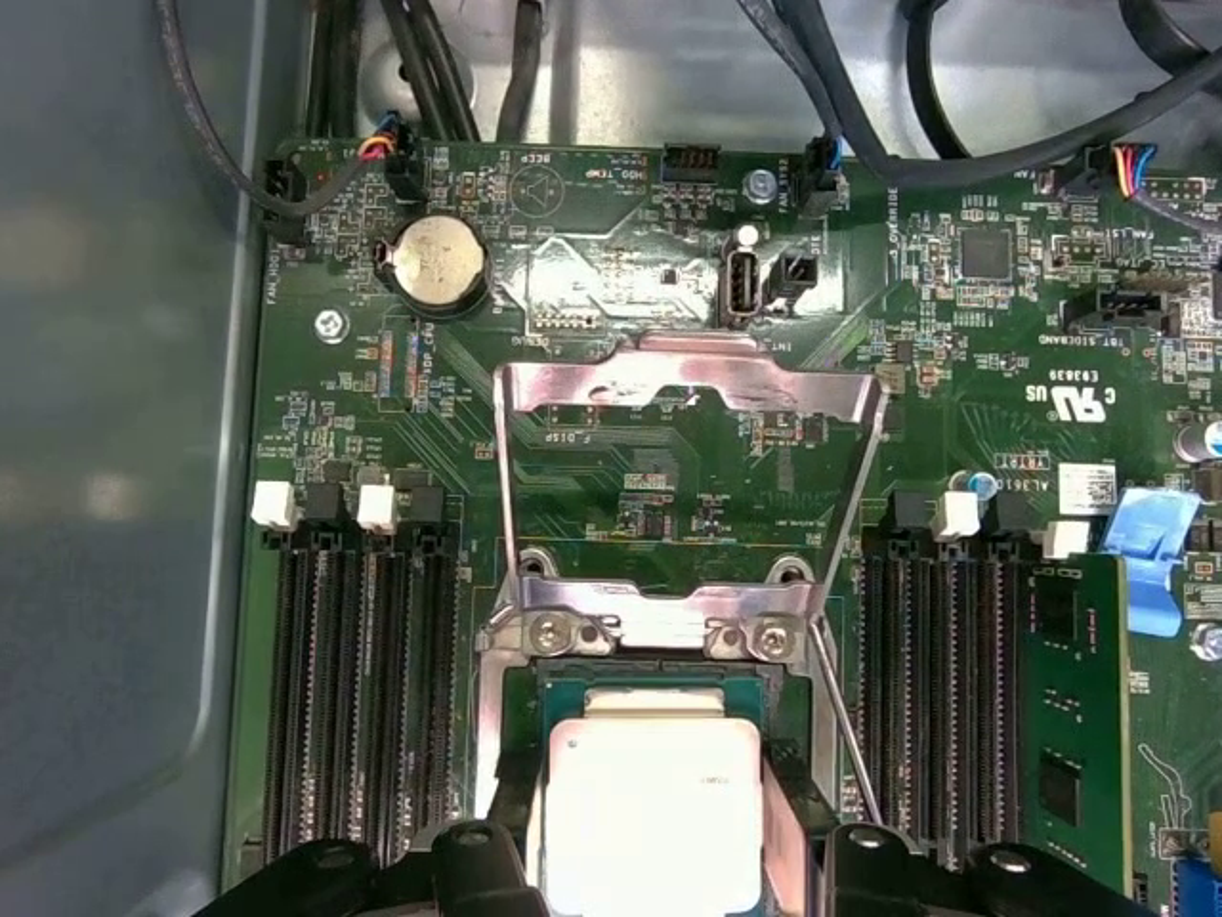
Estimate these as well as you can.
Operator: Looking from the camera, should the label 'the coin battery at (434, 258) is on the right of the thin locking lever' be rejected?
Robot: Yes
Operator: If the arm on the image's right takes whichever of the two is further right, which does it take, the coin battery at (434, 258) or the thin locking lever?
Robot: The thin locking lever
